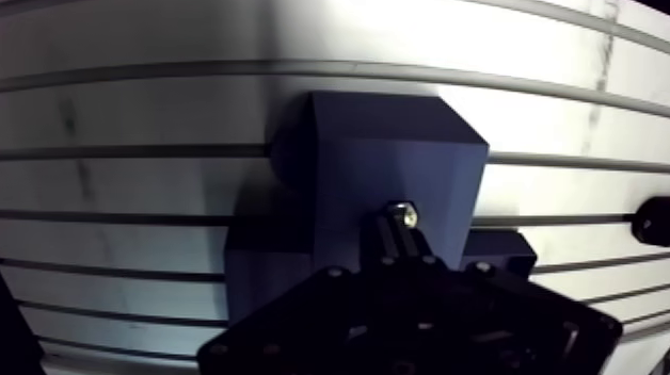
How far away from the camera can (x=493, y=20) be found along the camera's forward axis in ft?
0.683

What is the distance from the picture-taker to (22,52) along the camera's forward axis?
186mm

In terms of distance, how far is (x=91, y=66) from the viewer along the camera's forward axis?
198 mm

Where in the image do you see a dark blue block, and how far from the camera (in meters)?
(400, 148), 0.167 meters

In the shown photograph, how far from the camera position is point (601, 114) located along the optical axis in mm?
242

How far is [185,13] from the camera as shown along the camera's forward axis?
192 mm

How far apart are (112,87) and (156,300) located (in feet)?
0.552

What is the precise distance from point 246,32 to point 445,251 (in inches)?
5.97

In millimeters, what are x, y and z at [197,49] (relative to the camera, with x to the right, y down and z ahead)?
(-73, -75, 203)

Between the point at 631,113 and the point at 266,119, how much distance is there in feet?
0.856

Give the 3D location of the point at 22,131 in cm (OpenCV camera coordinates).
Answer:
(-20.4, -3.8, 21.0)

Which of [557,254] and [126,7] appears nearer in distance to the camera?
[126,7]

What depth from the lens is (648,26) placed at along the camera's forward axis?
0.210m

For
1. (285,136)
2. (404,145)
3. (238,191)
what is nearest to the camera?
(404,145)

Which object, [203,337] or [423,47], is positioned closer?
[423,47]

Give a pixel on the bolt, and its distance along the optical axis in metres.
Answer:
(402, 214), 0.176 metres

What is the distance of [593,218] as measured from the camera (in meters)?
0.295

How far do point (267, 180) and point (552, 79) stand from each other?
0.191 meters

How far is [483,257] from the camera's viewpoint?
0.259m
